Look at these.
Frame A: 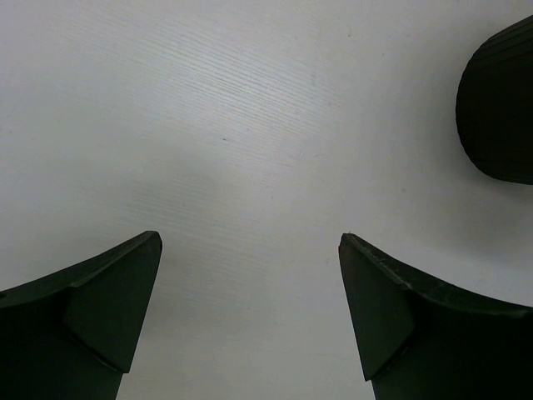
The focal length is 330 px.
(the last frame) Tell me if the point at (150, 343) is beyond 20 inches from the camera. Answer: No.
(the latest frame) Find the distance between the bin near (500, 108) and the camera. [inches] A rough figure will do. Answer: Approx. 13 inches.
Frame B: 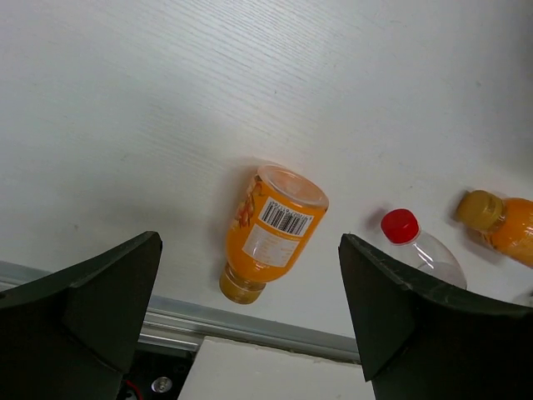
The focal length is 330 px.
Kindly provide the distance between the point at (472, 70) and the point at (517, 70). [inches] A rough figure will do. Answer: Approx. 2 inches.
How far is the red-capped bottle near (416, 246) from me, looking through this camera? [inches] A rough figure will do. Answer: Approx. 12 inches.
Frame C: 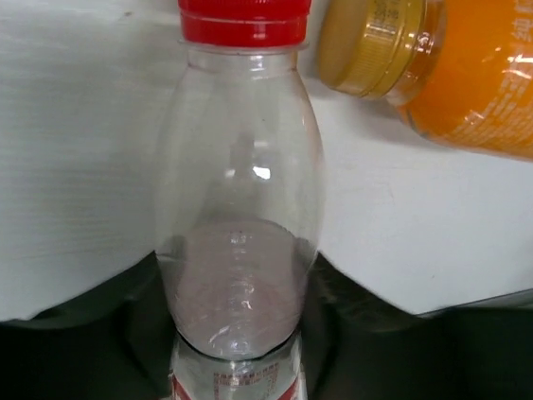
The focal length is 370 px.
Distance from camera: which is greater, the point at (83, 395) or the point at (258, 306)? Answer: The point at (258, 306).
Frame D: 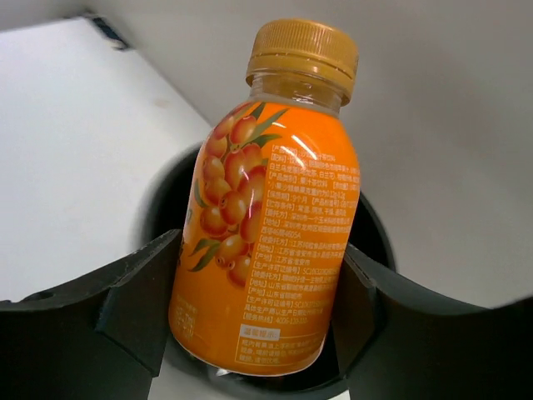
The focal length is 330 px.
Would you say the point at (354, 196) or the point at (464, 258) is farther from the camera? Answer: The point at (464, 258).
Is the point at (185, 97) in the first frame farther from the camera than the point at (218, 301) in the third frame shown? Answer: Yes.
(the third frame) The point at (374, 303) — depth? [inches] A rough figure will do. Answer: Approx. 3 inches.
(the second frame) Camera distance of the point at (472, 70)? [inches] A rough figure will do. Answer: Approx. 12 inches.
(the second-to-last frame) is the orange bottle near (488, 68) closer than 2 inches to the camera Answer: No.
